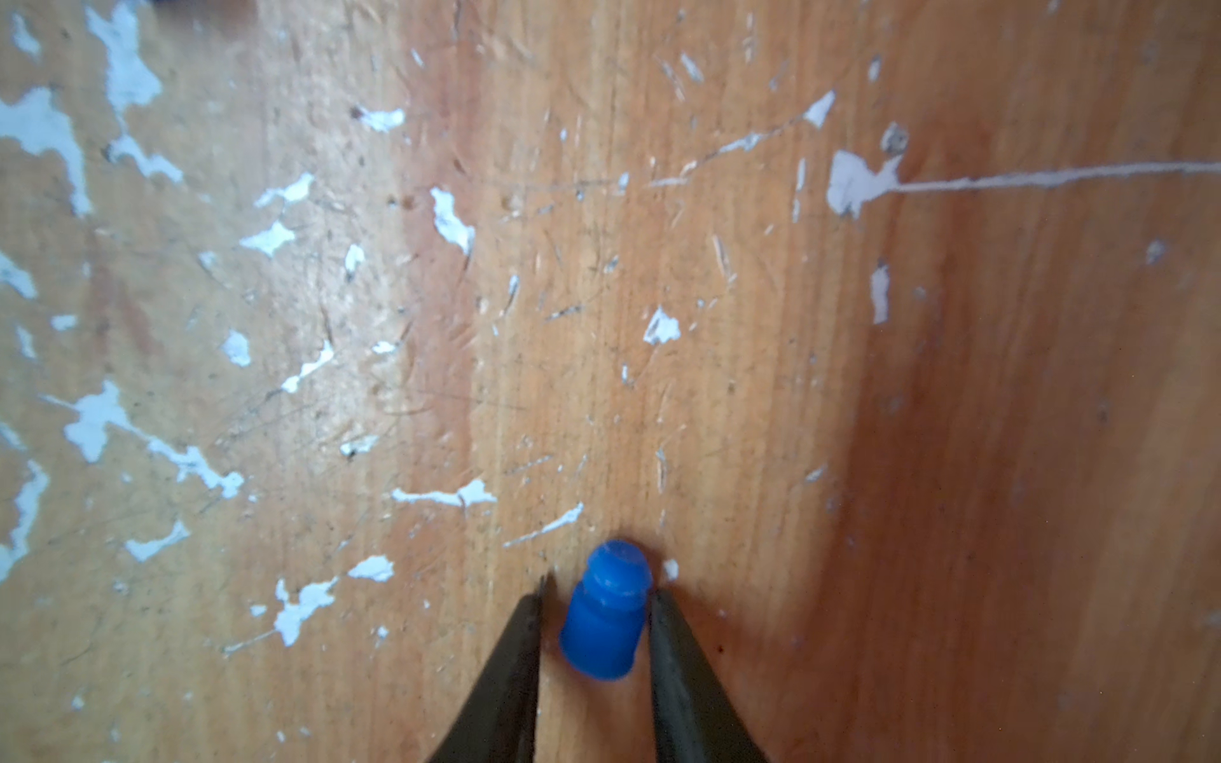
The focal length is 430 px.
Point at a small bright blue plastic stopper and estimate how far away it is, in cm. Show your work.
Location: (604, 624)
Opposite edges: (572, 597), (644, 621)
Apparent span = √((644 − 572)² + (621 − 597)²) = 76 px
True span ≈ 1.6 cm
Distance from the camera = focal length × true span / apparent span = 430 × 1.6 / 76 = 9.1 cm
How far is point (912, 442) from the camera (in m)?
0.092
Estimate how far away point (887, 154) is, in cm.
8.1
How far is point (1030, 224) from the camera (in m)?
0.083
